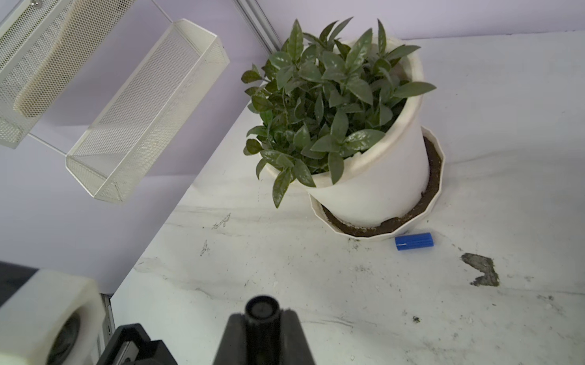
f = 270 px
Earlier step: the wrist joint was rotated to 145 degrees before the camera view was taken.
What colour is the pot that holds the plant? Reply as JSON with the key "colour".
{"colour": "white"}
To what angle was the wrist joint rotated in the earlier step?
The wrist joint was rotated to 145 degrees.
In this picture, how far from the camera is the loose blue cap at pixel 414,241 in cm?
Approximately 29.5 cm.
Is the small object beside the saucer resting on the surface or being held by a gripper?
It is resting on the surface.
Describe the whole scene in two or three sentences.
A leafy green plant in a white pot stands in a saucer on a pale, marble-patterned surface, with a small blue object lying next to it. Mesh baskets hang near the wall at the upper left. Black and white parts of equipment show along the bottom and lower left edges.
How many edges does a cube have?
Twelve edges
